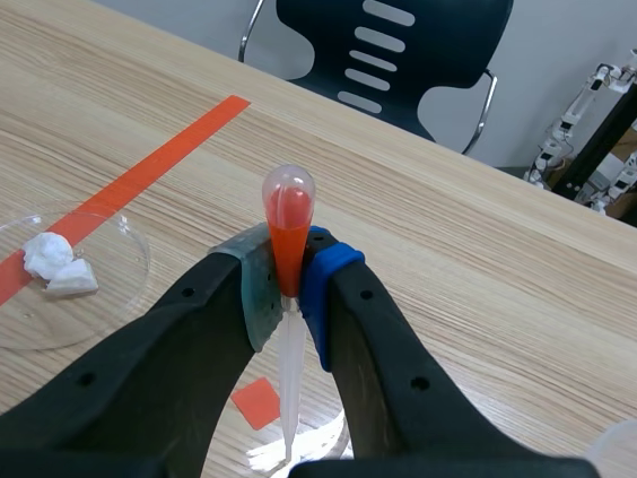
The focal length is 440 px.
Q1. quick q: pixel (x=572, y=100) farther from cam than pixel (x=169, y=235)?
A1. Yep.

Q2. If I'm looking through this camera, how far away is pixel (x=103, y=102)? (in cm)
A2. 34.5 cm.

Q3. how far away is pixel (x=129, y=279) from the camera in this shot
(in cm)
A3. 24.2 cm.

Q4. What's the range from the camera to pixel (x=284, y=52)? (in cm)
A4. 106.8 cm.

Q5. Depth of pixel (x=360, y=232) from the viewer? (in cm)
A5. 31.1 cm.

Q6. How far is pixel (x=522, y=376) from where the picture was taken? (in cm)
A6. 25.8 cm.

